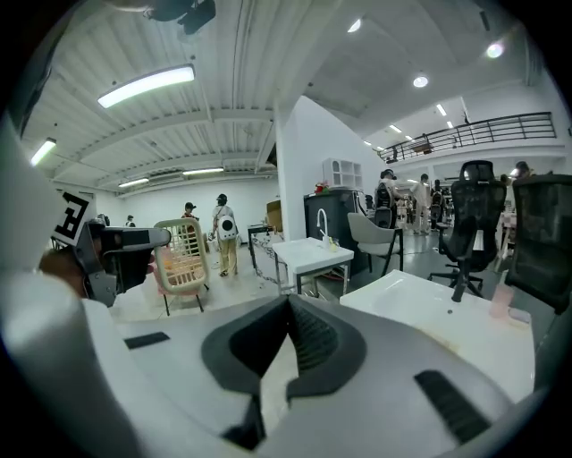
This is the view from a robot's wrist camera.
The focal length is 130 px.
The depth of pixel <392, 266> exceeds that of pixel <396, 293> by 113 cm.
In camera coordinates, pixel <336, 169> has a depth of 271 cm.
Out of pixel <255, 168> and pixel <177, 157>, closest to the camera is pixel <177, 157>.
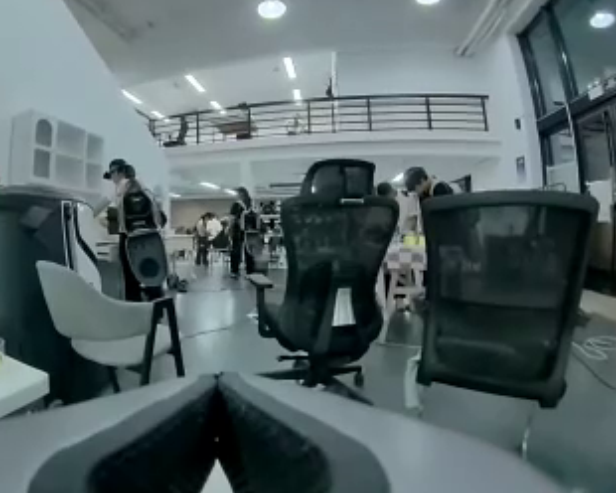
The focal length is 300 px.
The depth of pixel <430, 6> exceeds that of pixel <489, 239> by 433 cm.
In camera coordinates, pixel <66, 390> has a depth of 99 cm.
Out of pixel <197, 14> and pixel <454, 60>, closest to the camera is pixel <197, 14>.
